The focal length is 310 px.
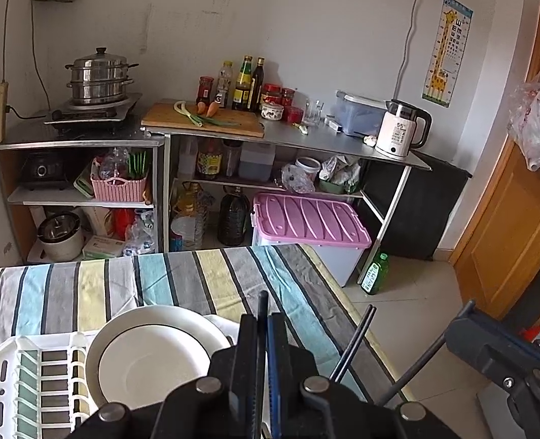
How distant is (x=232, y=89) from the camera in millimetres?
1373

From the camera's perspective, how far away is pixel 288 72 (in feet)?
4.576

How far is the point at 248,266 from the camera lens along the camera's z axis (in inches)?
21.04

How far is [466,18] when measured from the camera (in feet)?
4.242

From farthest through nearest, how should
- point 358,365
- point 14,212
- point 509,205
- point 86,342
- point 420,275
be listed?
1. point 420,275
2. point 509,205
3. point 14,212
4. point 358,365
5. point 86,342

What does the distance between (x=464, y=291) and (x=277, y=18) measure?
1893 mm

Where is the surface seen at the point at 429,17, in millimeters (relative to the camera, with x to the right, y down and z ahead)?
(886, -1137, 1293)

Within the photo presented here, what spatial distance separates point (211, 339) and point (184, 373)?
0.157ft

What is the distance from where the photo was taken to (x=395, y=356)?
1.258 m

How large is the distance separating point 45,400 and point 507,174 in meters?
2.188

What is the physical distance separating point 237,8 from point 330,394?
1523 millimetres

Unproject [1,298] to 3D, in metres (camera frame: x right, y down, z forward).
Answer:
(-0.423, 0.115, 0.343)

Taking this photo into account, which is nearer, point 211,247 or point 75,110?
point 75,110

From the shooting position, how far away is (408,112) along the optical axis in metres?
1.143

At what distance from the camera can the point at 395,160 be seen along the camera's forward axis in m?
1.224

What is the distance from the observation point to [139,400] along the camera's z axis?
9.89 inches

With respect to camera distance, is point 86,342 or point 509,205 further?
point 509,205

